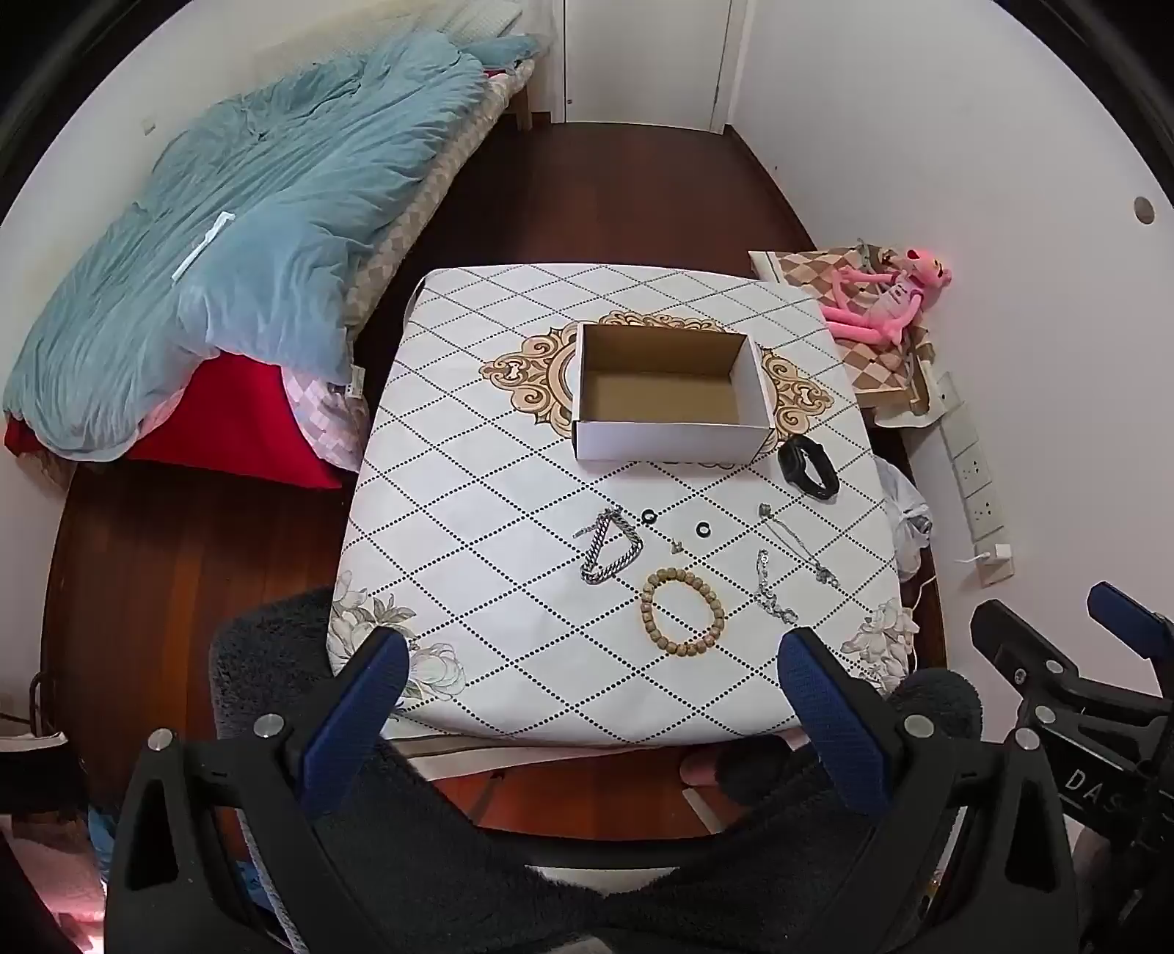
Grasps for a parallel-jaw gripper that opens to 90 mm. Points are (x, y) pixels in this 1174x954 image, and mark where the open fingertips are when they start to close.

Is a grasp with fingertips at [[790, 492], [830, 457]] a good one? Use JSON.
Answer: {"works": true}

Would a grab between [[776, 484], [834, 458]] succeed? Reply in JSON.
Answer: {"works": true}

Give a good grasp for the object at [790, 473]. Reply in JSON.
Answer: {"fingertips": [[775, 473], [837, 467]]}

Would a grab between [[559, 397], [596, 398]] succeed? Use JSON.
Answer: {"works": true}

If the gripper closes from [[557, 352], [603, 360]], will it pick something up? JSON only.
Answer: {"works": true}

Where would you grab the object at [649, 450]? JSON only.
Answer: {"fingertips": [[729, 390], [773, 397]]}

